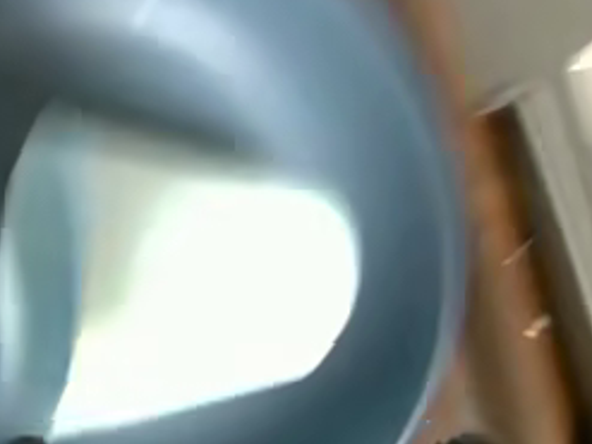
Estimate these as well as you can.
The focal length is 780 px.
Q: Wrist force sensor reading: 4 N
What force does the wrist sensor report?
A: 4 N
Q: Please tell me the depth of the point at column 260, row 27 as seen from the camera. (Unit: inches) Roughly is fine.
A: 11
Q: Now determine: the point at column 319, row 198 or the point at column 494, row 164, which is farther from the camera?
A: point at column 494, row 164
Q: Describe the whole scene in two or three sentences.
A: This is a very blurry close-up dominated by a smooth, rounded blue-grey object with a glaringly bright, overexposed area inside its curve. Along the right side there is a strip of a different colour with a pale surface beyond it.
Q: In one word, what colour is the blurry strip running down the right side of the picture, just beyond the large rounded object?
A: Brown
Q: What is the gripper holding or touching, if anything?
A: No gripper fingers can be clearly made out, so it isn't possible to tell whether anything is being held or touched.
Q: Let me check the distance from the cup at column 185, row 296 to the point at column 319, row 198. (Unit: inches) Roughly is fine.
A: 2
